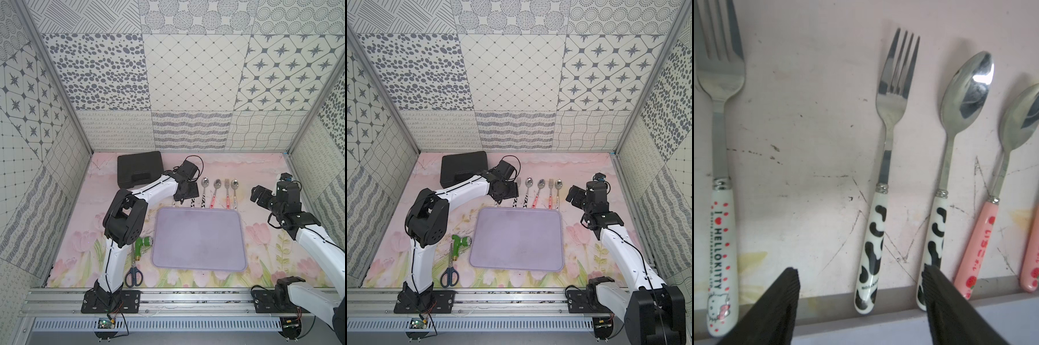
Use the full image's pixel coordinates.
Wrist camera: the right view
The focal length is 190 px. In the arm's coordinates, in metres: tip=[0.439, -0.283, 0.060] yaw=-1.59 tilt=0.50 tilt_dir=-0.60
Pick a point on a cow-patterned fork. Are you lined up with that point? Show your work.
Cow-patterned fork: pixel (882, 178)
Where the gripper would land: (843, 239)
Gap right in the image ≈ 0.027 m
Gap up in the image ≈ 0.041 m
Image right, in the arm's axes = (cos(yaw), sin(yaw)) = (cos(-1.59), sin(-1.59)) = (-0.019, -1.000)
Image up, in the arm's axes = (-sin(yaw), cos(yaw)) = (1.000, -0.019)
Move = gap right × image right + gap up × image up = 0.027 × (-0.019, -1.000) + 0.041 × (1.000, -0.019) = (0.040, -0.028) m
New position = tip + move = (0.439, -0.283) + (0.040, -0.028) = (0.479, -0.311) m
Length of the move = √(0.040² + (-0.028)²) = 0.049 m
Lined up (within 0.02 m)? 0.049 ≥ 0.02, so no
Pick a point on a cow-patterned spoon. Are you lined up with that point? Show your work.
Cow-patterned spoon: pixel (943, 180)
Where the gripper would land: (843, 239)
Gap right in the image ≈ 0.080 m
Gap up in the image ≈ 0.038 m
Image right, in the arm's axes = (cos(yaw), sin(yaw)) = (cos(-1.59), sin(-1.59)) = (-0.019, -1.000)
Image up, in the arm's axes = (-sin(yaw), cos(yaw)) = (1.000, -0.019)
Move = gap right × image right + gap up × image up = 0.080 × (-0.019, -1.000) + 0.038 × (1.000, -0.019) = (0.036, -0.081) m
New position = tip + move = (0.439, -0.283) + (0.036, -0.081) = (0.475, -0.364) m
Length of the move = √(0.036² + (-0.081)²) = 0.089 m
Lined up (within 0.02 m)? 0.089 ≥ 0.02, so no
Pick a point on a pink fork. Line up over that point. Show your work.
Pink fork: pixel (1036, 245)
Where the gripper would land: (843, 239)
Gap right in the image ≈ 0.182 m
Gap up in the image ≈ -0.022 m
Image right, in the arm's axes = (cos(yaw), sin(yaw)) = (cos(-1.59), sin(-1.59)) = (-0.019, -1.000)
Image up, in the arm's axes = (-sin(yaw), cos(yaw)) = (1.000, -0.019)
Move = gap right × image right + gap up × image up = 0.182 × (-0.019, -1.000) + (-0.022) × (1.000, -0.019) = (-0.025, -0.182) m
New position = tip + move = (0.439, -0.283) + (-0.025, -0.182) = (0.414, -0.465) m
Length of the move = √((-0.025)² + (-0.182)²) = 0.184 m
Lined up to begin with (within 0.02 m)? 0.184 ≥ 0.02, so no
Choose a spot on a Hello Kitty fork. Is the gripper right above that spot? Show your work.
Hello Kitty fork: pixel (720, 178)
Where the gripper would land: (843, 239)
Gap right in the image ≈ -0.071 m
Gap up in the image ≈ 0.045 m
Image right, in the arm's axes = (cos(yaw), sin(yaw)) = (cos(-1.59), sin(-1.59)) = (-0.019, -1.000)
Image up, in the arm's axes = (-sin(yaw), cos(yaw)) = (1.000, -0.019)
Move = gap right × image right + gap up × image up = -0.071 × (-0.019, -1.000) + 0.045 × (1.000, -0.019) = (0.046, 0.070) m
New position = tip + move = (0.439, -0.283) + (0.046, 0.070) = (0.485, -0.213) m
Length of the move = √(0.046² + 0.070²) = 0.084 m
Lined up (within 0.02 m)? 0.084 ≥ 0.02, so no
